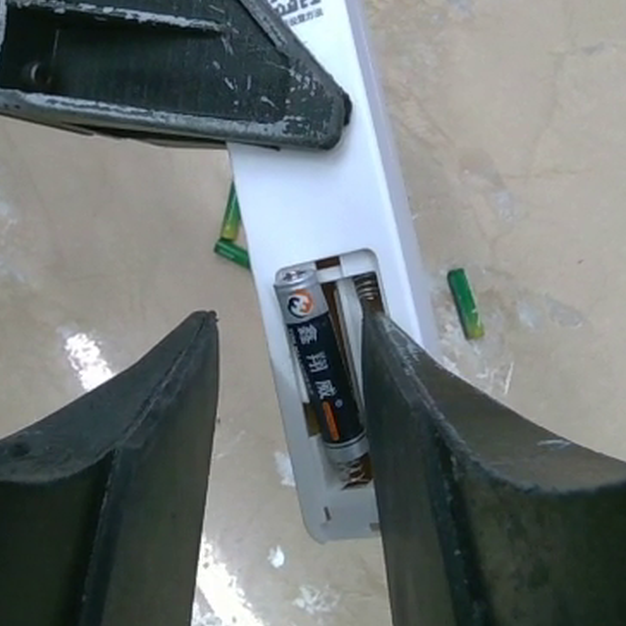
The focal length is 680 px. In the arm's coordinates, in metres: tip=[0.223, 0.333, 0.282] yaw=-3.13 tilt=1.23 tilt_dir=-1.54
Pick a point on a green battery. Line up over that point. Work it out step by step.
Green battery: pixel (456, 277)
Where the gripper would land: (289, 325)
Gap right in the image ~ 0.087 m
Gap up in the image ~ 0.088 m
Image right, in the arm's axes = (cos(yaw), sin(yaw)) = (cos(-3.13), sin(-3.13)) = (-1.000, -0.012)
Image up, in the arm's axes = (-sin(yaw), cos(yaw)) = (0.012, -1.000)
Move = gap right * image right + gap up * image up = 0.087 * (-1.000, -0.012) + 0.088 * (0.012, -1.000) = (-0.086, -0.089) m
Target = tip + move = (0.223, 0.333) + (-0.086, -0.089) = (0.137, 0.244) m
Distance to move = sqrt((-0.086)**2 + (-0.089)**2) = 0.124 m
Lined up before the move (within 0.02 m)? 0.124 >= 0.02, so no
